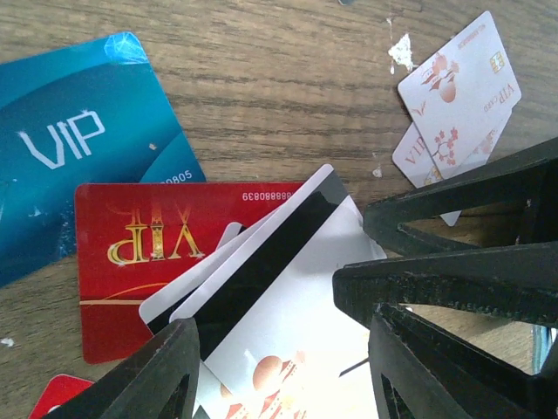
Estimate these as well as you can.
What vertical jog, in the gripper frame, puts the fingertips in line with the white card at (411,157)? That's 2.7 cm up, gripper frame.
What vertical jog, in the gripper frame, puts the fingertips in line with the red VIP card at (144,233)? That's 2.0 cm up, gripper frame.
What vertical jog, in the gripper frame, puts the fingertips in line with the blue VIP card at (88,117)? That's 5.5 cm up, gripper frame.
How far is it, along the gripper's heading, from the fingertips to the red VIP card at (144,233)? 2.4 cm.
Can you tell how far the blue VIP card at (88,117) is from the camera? 10.1 cm from the camera.
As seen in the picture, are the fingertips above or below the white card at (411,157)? In the picture, the fingertips are below the white card at (411,157).
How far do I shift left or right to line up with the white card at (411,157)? For the white card at (411,157): 6.1 cm to the right.
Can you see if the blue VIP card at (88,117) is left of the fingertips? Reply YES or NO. YES
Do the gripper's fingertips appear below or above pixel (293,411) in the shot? The gripper's fingertips appear above pixel (293,411) in the shot.
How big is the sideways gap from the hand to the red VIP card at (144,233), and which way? From here, 4.5 cm to the left.
